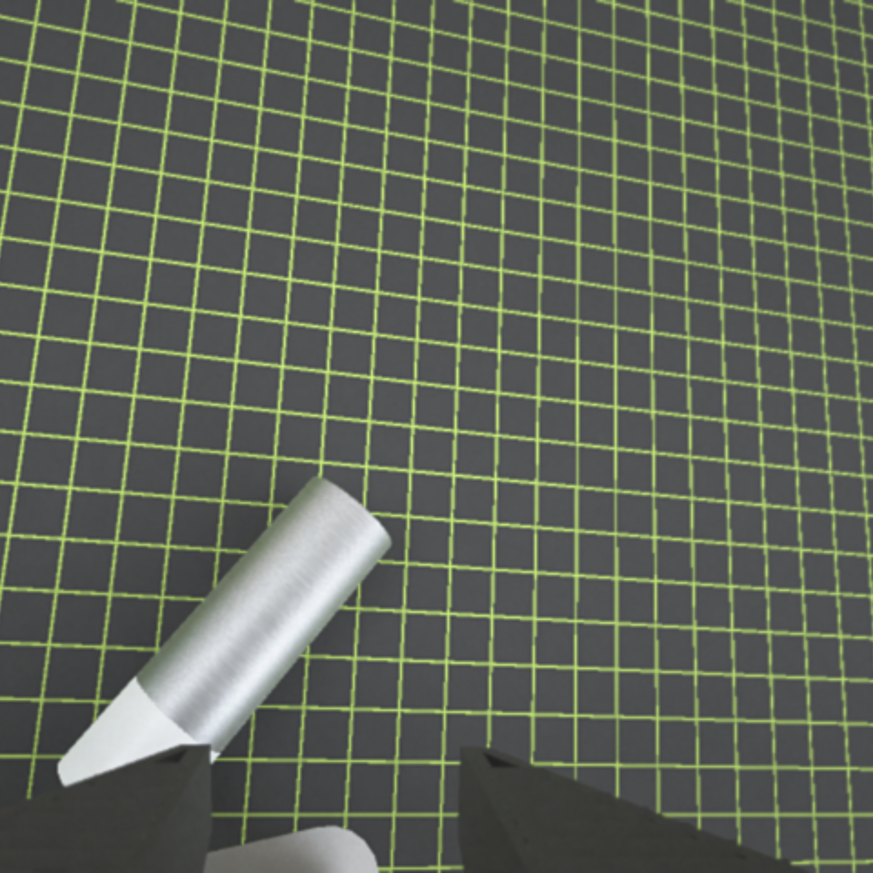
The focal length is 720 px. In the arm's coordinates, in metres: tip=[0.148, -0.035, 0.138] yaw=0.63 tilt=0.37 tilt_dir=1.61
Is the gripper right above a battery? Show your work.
Battery: at (239, 635)
Going straight down, the gripper lands at: (283, 712)
Gap right in the picture ≈ -0.011 m
Gap up in the picture ≈ 0.018 m
Picture right, in the arm's axes = (cos(yaw), sin(yaw)) = (cos(0.63), sin(0.63)) = (0.808, 0.589)
Picture up, in the arm's axes = (-sin(yaw), cos(yaw)) = (-0.589, 0.808)
Move = gap right * picture right + gap up * picture up = -0.011 * (0.808, 0.589) + 0.018 * (-0.589, 0.808) = (-0.019, 0.008) m
Target = tip + move = (0.148, -0.035) + (-0.019, 0.008) = (0.129, -0.027) m
Length of the move = sqrt((-0.019)^2 + 0.008^2) = 0.021 m
Lined up (within 0.02 m)? 0.021 >= 0.02, so no
